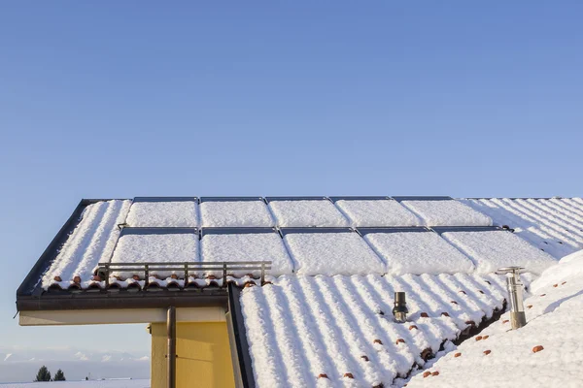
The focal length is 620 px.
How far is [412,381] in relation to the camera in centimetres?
758

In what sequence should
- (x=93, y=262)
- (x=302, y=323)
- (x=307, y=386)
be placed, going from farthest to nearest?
1. (x=93, y=262)
2. (x=302, y=323)
3. (x=307, y=386)

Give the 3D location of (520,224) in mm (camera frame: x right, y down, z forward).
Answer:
(5110, 683, 13922)

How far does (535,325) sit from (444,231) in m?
4.97

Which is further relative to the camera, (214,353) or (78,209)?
(78,209)

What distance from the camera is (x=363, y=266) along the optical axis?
1068 centimetres

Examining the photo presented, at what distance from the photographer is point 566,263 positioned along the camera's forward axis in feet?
34.7

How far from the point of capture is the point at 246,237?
11.6 m

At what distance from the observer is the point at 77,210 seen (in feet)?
45.3

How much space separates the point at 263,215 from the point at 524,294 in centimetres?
525

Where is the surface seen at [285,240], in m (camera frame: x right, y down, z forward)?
(-0.12, 0.86, 11.59)

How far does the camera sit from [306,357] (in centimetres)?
790

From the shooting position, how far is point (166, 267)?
1013cm

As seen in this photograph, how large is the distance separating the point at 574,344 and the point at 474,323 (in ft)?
8.31

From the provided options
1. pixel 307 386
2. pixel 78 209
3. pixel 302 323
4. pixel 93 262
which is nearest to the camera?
pixel 307 386

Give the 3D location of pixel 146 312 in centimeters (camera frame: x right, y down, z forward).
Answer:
(-218, 179, 938)

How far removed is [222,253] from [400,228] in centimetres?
389

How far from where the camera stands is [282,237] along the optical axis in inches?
465

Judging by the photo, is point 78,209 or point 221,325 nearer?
point 221,325

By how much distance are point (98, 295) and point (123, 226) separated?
3182 millimetres

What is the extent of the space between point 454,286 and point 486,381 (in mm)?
3877

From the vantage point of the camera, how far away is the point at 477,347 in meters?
7.91
